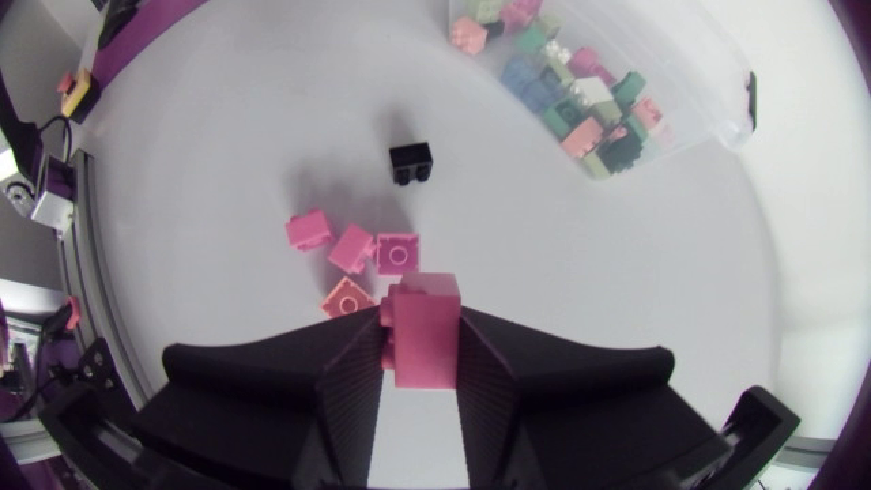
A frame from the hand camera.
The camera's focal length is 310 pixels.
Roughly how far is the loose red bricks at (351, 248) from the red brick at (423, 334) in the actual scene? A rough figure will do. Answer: Straight line: 0.14 m.
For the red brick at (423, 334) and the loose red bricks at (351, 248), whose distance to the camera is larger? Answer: My answer is the loose red bricks.
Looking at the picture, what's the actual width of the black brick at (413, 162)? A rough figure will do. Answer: Somewhere near 0.03 m.
